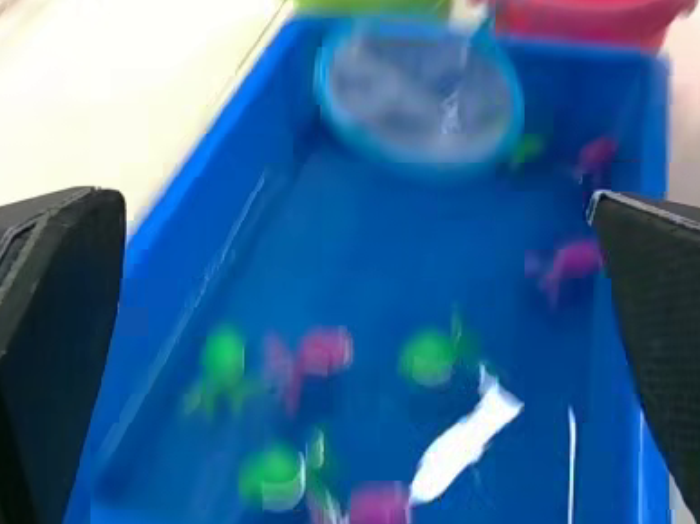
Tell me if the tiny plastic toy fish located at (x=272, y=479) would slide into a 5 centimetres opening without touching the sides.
yes
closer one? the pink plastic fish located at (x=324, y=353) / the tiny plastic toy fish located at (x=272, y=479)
the tiny plastic toy fish
